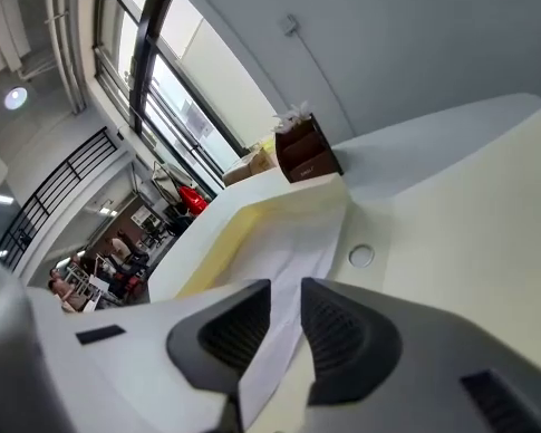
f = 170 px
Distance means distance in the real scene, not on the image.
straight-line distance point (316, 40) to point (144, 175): 208.5 inches
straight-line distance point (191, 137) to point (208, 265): 97.5 inches
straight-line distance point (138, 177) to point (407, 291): 232.3 inches
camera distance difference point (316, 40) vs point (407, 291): 16.4 inches
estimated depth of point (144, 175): 163.6 inches
